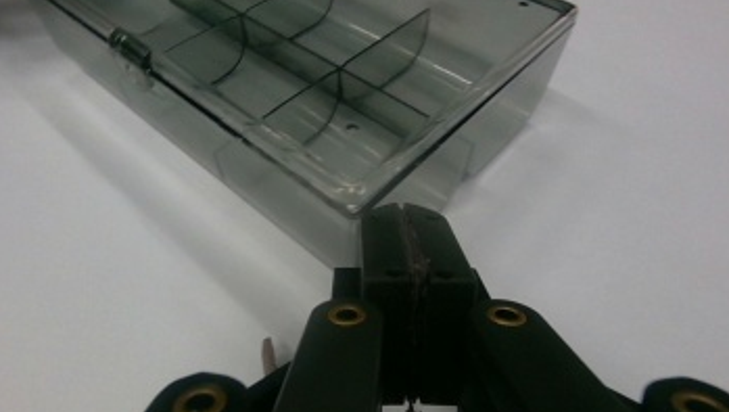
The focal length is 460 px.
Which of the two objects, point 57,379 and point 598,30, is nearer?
point 57,379

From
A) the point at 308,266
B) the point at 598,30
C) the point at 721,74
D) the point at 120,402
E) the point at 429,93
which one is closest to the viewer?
the point at 120,402

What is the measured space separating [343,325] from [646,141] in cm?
18.3

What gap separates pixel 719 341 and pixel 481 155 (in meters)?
0.09

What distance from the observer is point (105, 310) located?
14.0cm

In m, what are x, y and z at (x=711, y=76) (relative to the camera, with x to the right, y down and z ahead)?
(0.170, -0.063, 0.227)

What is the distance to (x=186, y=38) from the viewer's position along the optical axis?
224mm

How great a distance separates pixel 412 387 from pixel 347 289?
21 millimetres

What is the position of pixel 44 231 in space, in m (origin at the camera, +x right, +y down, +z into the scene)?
(-0.114, 0.009, 0.158)

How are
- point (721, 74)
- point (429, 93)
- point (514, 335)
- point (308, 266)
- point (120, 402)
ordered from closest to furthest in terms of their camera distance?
point (514, 335)
point (120, 402)
point (308, 266)
point (429, 93)
point (721, 74)

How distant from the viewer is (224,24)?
203 millimetres

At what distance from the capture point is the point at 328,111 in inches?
7.53

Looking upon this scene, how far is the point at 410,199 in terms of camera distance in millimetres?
130

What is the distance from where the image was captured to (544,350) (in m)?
0.06

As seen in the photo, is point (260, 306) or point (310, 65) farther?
point (310, 65)

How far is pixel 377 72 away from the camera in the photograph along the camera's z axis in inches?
7.87

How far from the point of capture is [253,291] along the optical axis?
0.15 metres

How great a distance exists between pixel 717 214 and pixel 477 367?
157mm

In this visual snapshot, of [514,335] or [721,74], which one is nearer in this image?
[514,335]

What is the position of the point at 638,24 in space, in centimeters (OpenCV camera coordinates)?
(15.0, -10.0, 25.5)

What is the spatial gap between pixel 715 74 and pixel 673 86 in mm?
27

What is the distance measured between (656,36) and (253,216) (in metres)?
0.23

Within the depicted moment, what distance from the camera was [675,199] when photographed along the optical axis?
0.18 metres
